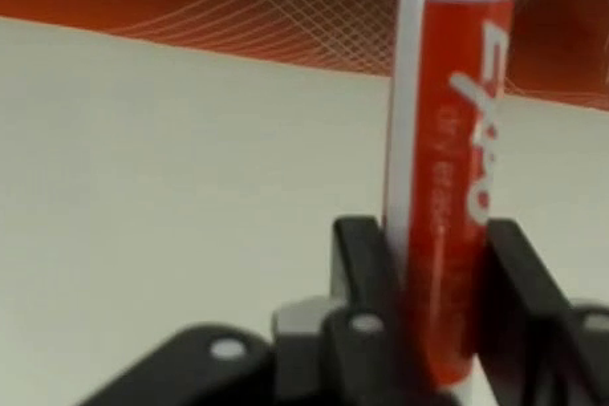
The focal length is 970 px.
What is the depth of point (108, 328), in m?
1.217
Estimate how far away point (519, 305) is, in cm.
14.1
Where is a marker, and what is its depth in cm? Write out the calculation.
Pixel: (459, 68)
Endpoints: (397, 35), (509, 42)
Size in the image = √((509 - 397)² + (42 - 35)²) = 112 px
Real size ≈ 1.6 cm
Distance from the camera = focal length · real size / size in the image = 970 · 1.6 / 112 = 13.9 cm
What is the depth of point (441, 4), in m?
0.138
